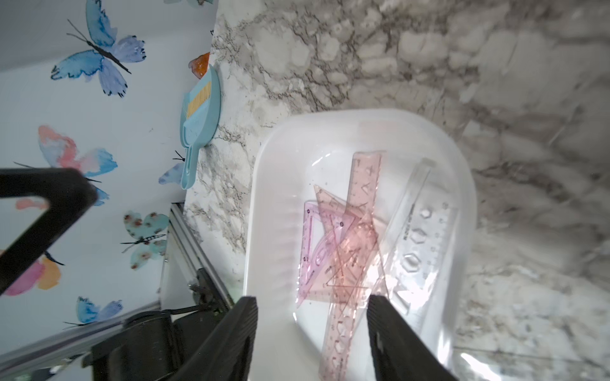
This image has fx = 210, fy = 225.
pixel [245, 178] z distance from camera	0.324 metres
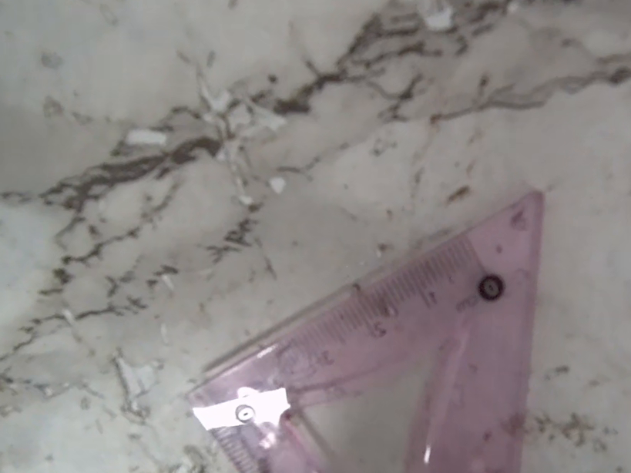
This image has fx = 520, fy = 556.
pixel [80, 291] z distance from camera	0.096 metres
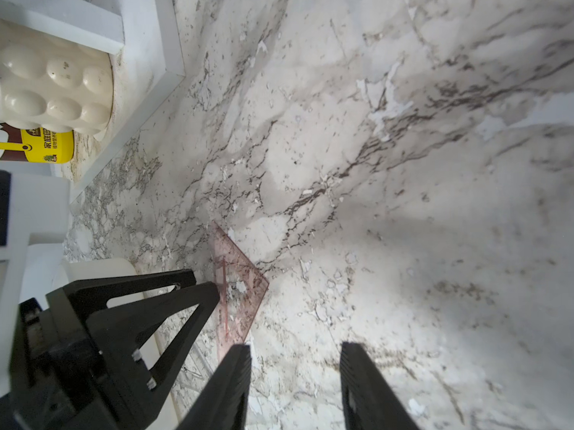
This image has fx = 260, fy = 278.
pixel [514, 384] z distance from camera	0.091 metres
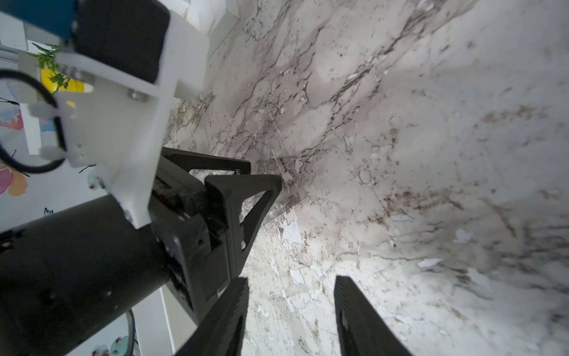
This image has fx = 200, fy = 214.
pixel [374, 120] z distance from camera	0.127 metres
